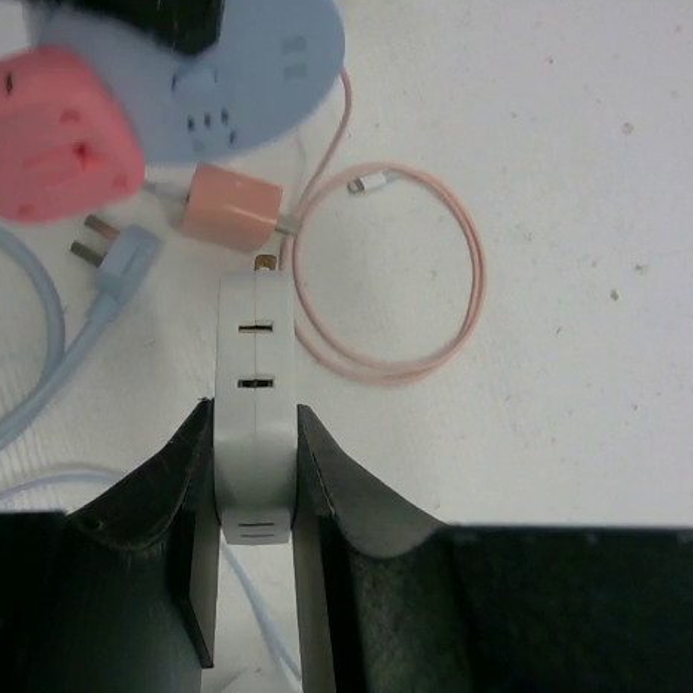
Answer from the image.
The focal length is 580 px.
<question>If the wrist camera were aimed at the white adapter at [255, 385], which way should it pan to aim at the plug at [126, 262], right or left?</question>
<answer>left</answer>
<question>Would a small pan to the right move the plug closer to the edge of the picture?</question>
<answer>yes</answer>
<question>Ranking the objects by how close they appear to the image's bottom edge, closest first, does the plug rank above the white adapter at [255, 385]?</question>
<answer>no</answer>
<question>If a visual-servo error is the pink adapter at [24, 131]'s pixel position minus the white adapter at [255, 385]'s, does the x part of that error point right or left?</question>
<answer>left</answer>
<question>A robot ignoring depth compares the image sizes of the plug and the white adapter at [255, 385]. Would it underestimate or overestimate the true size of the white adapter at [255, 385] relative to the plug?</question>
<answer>overestimate</answer>
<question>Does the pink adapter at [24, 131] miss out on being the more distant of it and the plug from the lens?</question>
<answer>yes</answer>
